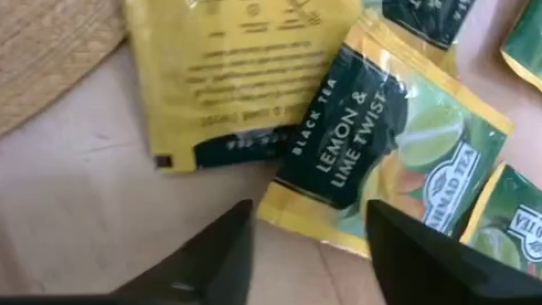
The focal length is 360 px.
the spot at 41,285 distance from viewpoint: 9.9 centimeters
the woven mat near 8,51 camera range: 9.2 centimeters
estimated 3D distance, the Lemon Twist sachet near 390,150 to the woven mat near 8,51: 10.8 centimeters
